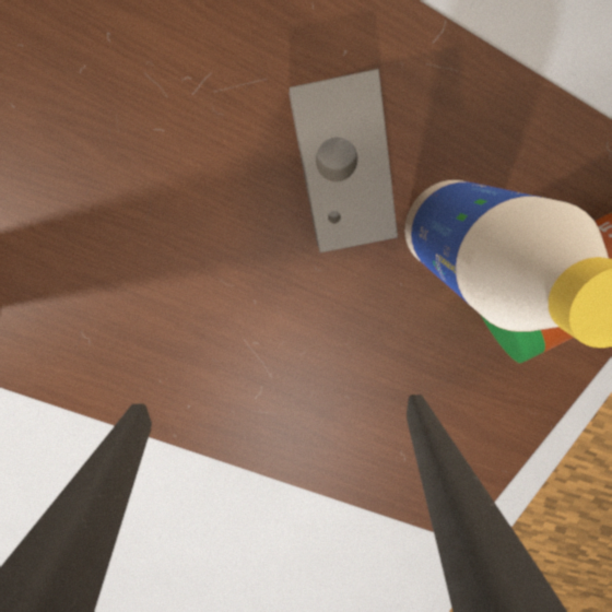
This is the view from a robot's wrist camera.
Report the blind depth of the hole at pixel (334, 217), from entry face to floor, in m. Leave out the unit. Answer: 0.004
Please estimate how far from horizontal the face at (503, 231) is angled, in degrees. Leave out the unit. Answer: 61
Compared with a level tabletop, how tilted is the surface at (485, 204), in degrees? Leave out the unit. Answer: 90
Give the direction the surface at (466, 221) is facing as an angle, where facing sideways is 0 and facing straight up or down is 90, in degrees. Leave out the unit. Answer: 0
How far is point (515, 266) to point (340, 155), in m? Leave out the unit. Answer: 0.123
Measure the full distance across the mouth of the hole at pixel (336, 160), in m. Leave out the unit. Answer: 0.024
